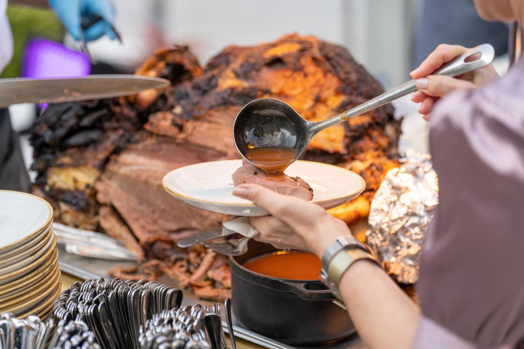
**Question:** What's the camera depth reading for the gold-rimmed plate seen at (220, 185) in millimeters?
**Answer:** Roughly 854 millimetres

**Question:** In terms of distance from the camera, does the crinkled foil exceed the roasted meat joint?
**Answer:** Nope

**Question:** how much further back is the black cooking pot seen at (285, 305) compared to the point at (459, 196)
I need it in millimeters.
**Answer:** Roughly 241 millimetres

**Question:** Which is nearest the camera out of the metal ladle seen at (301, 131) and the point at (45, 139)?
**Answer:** The metal ladle seen at (301, 131)

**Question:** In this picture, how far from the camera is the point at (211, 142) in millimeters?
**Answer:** Roughly 1129 millimetres

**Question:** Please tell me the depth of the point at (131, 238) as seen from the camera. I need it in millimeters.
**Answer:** Roughly 1145 millimetres

